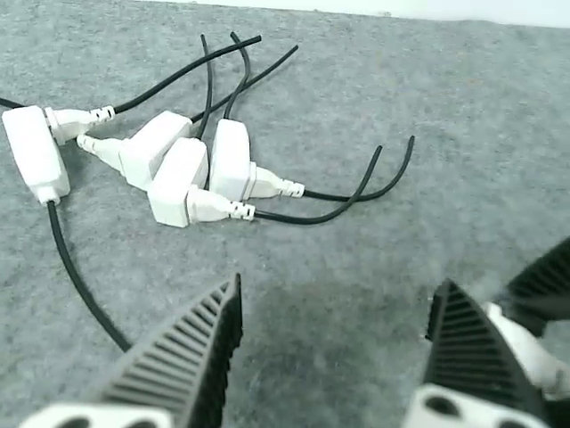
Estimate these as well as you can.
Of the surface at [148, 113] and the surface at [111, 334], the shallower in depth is the surface at [111, 334].
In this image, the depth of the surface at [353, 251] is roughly 20.2 cm.
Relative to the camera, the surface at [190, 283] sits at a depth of 18.4 cm.
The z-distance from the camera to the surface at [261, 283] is 18.9 cm.
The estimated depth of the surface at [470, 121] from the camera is 24.6 cm.
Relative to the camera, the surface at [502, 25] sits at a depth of 28.1 cm.
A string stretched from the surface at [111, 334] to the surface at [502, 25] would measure 31.0 cm.
